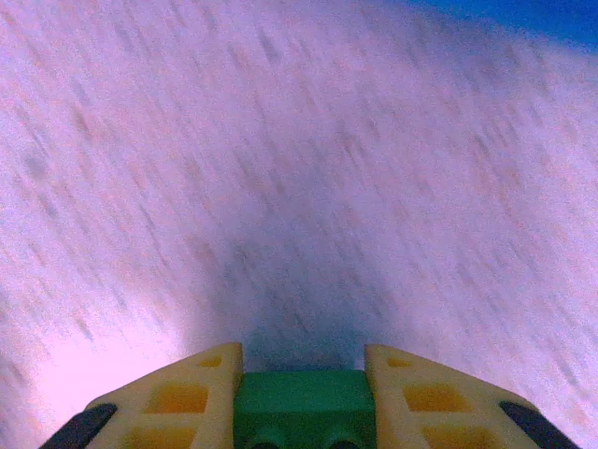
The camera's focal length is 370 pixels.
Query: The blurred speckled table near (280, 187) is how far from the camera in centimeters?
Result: 9 centimeters
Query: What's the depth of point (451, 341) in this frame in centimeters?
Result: 10 centimeters
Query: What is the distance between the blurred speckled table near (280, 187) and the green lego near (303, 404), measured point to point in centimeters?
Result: 5 centimeters
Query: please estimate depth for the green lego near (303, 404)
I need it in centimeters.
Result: 7 centimeters
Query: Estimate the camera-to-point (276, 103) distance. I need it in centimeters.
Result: 9 centimeters
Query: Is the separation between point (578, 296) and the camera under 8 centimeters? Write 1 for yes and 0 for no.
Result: 0
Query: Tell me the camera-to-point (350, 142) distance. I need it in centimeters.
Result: 9 centimeters
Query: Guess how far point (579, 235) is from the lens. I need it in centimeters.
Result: 10 centimeters
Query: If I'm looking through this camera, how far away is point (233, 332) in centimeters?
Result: 10 centimeters
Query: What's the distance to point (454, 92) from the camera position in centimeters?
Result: 9 centimeters
